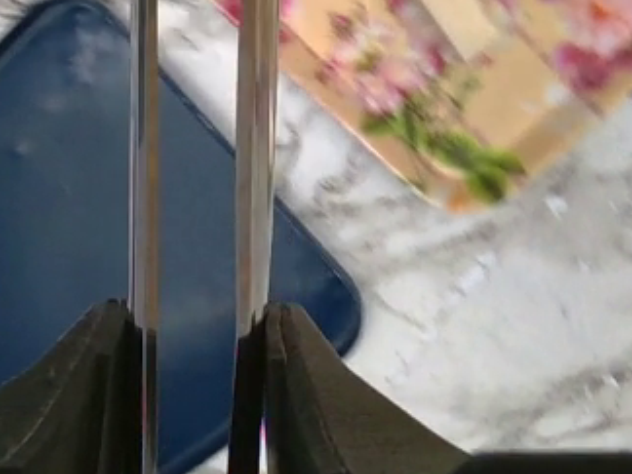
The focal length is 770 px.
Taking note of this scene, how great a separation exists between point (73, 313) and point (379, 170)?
148 mm

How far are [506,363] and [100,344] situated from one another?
0.235 m

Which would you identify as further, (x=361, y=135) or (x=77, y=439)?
(x=361, y=135)

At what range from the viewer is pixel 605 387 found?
0.319 metres

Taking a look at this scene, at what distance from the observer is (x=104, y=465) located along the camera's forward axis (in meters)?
0.107

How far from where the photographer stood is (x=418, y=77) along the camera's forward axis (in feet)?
0.925

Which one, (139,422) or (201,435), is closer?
(139,422)

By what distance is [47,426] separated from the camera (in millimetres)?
83

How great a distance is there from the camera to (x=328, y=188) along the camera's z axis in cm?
30.2

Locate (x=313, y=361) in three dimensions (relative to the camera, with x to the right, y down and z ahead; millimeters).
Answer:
(-1, 18, 109)

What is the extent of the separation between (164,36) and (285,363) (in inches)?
8.26

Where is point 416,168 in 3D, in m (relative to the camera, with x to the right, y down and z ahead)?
(0.036, -0.025, 0.286)

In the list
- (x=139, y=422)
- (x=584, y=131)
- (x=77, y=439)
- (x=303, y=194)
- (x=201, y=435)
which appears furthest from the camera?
(x=201, y=435)

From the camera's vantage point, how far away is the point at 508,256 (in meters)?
0.305

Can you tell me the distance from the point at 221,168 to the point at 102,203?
54mm

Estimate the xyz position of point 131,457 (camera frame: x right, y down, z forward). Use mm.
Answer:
(-32, 38, 131)

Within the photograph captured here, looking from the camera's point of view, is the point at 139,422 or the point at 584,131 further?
the point at 584,131

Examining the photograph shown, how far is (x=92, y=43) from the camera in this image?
29.1 centimetres

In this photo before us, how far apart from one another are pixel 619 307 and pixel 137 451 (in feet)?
0.753

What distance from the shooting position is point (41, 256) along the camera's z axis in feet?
1.062

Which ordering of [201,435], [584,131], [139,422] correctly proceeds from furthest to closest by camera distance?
[201,435] → [584,131] → [139,422]

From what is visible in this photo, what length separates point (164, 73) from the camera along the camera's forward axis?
293mm
